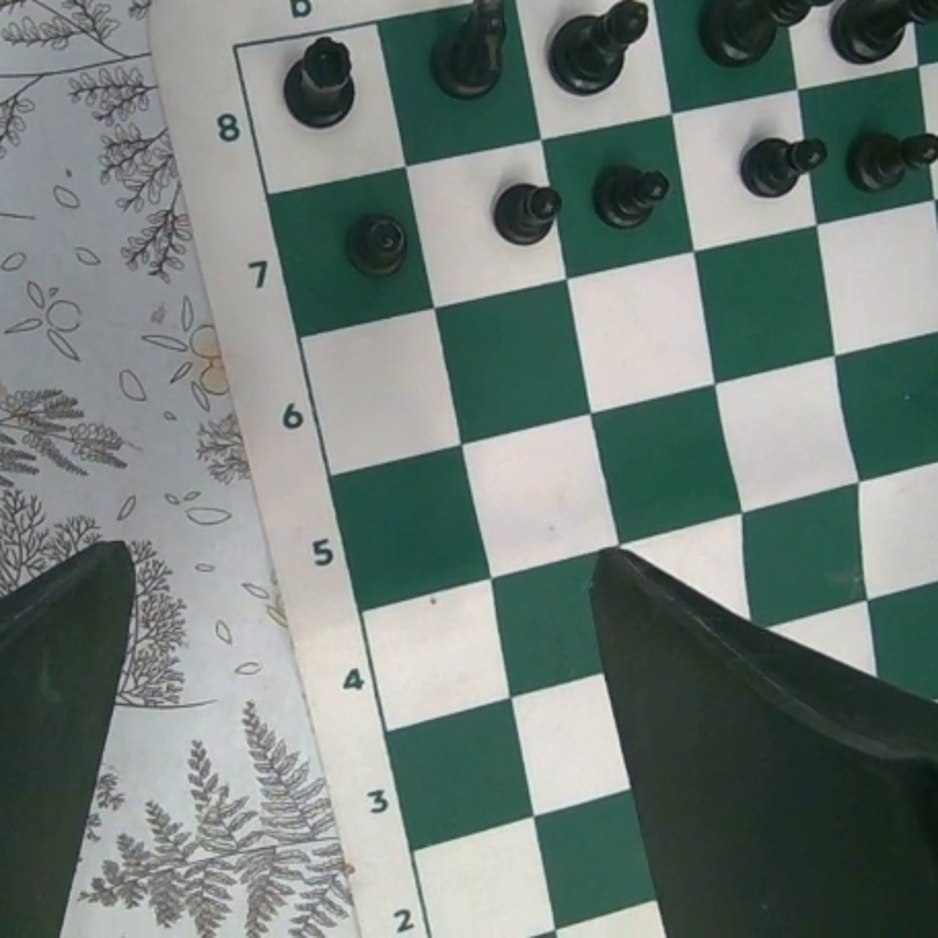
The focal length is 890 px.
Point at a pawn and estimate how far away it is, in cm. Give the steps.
Pixel: (879, 157)
Opposite edges: (848, 162), (934, 162)
Size in pixels = 934 - 848 = 86 px
Real size ≈ 2.1 cm
Distance from the camera = focal length * real size / size in pixels = 890 * 2.1 / 86 = 21.7 cm
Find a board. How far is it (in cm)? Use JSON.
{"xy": [879, 402], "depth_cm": 25.4}
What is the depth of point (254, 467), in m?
0.23
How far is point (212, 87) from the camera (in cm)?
22.1
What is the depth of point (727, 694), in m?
0.10
